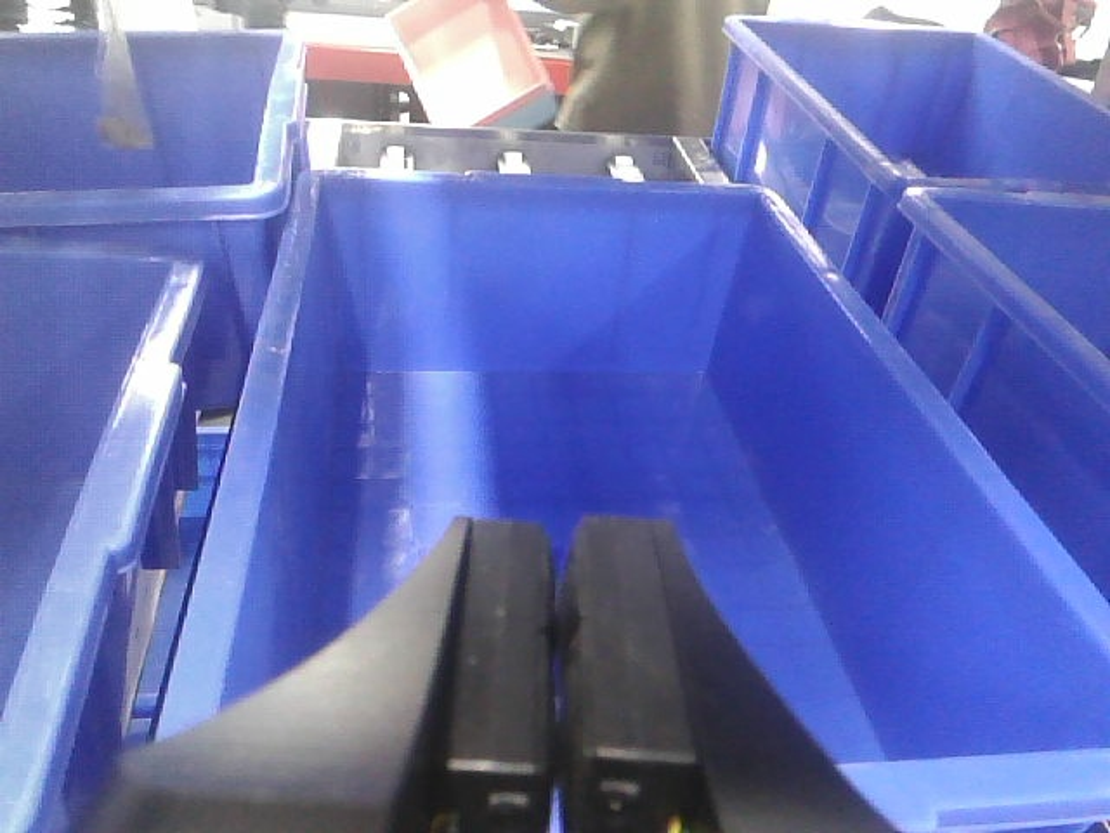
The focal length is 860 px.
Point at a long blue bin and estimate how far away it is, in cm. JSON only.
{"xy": [548, 351], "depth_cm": 70.0}
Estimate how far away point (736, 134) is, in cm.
101.7
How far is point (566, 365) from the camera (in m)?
0.710
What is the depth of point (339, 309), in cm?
62.8
